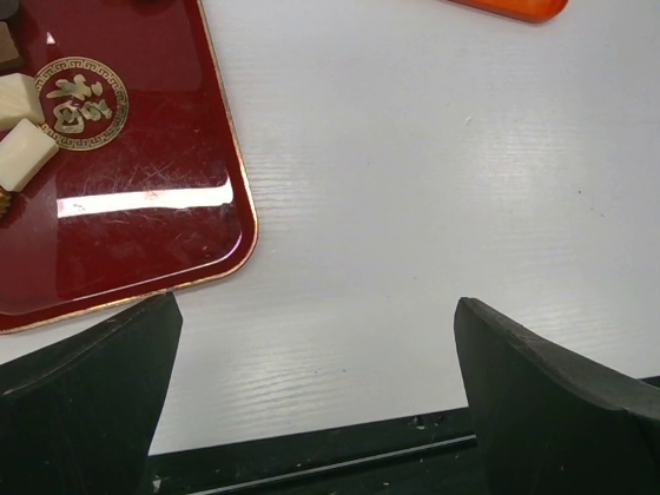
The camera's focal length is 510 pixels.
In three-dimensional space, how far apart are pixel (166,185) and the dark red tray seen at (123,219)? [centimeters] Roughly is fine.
Approximately 3 centimetres.

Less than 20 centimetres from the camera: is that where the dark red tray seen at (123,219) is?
No.

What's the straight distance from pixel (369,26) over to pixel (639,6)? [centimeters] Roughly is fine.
Approximately 22 centimetres.

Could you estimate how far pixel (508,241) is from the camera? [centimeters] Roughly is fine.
Approximately 35 centimetres.

